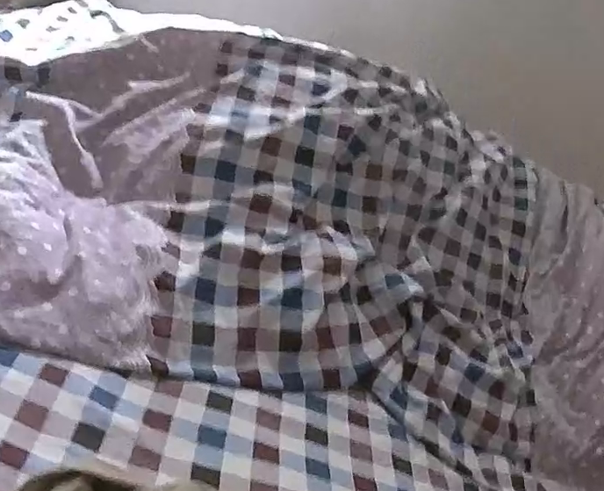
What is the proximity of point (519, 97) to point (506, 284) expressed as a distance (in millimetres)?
554

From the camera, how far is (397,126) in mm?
789

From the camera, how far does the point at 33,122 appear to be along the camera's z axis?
23.56 inches

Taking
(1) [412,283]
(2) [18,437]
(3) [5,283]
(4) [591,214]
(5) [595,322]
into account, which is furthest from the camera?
(4) [591,214]

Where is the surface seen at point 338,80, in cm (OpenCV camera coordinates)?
(6.0, -24.5, 77.3)

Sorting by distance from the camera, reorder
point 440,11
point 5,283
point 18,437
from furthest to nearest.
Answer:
point 440,11 > point 5,283 > point 18,437

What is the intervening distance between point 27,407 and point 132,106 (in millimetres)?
414

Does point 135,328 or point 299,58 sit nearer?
point 135,328

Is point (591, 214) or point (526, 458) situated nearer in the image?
point (526, 458)

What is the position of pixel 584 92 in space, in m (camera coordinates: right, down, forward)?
(0.675, -0.403, 1.136)

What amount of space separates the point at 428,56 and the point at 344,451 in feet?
2.952

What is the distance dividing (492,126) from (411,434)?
827 mm

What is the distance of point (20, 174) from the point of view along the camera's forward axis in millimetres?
531

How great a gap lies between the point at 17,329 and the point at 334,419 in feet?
1.060

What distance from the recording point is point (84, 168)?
60.2 cm

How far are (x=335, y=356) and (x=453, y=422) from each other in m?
0.166

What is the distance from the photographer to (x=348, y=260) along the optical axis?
633 mm

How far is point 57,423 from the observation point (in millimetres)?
377

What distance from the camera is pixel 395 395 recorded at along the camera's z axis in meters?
0.595

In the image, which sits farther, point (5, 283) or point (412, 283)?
point (412, 283)

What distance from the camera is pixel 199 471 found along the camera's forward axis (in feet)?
1.292

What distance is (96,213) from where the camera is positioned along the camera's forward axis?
56.4 centimetres

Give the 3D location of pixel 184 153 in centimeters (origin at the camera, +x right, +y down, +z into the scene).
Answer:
(-13.5, -11.4, 63.9)
